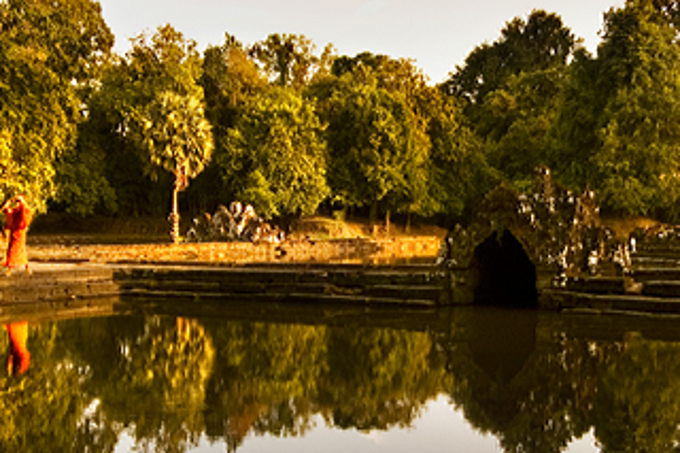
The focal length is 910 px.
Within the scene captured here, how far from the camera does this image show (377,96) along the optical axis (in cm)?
4422

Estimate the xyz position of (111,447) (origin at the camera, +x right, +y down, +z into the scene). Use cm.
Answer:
(-147, 143, 591)

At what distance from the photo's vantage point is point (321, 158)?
4271cm

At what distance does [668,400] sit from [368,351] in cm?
398

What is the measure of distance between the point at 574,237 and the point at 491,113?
35806mm

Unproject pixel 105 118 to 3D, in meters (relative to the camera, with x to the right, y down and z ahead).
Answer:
(-10.78, -4.96, 43.24)

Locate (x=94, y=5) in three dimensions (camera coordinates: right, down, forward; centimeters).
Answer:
(-1068, -963, 4130)

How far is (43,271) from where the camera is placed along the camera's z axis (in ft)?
61.1

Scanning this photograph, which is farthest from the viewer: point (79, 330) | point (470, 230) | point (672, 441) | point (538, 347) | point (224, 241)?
point (224, 241)

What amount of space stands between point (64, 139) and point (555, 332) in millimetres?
17026

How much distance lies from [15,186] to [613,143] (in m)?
22.7

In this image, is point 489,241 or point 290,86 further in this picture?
point 290,86

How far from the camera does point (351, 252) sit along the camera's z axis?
35004 millimetres

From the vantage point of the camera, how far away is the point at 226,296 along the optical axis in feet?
58.7

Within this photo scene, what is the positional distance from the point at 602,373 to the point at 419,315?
5.96 meters

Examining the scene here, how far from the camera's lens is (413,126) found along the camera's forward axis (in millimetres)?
44352

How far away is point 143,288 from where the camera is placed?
18.9m

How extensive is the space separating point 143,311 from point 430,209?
3010cm

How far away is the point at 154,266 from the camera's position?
64.0ft

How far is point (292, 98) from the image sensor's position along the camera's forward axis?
139 feet

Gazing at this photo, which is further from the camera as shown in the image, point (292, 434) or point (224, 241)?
point (224, 241)

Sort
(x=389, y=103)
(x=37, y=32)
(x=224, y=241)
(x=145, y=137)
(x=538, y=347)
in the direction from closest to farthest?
(x=538, y=347), (x=37, y=32), (x=224, y=241), (x=145, y=137), (x=389, y=103)

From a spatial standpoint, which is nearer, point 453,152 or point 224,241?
point 224,241
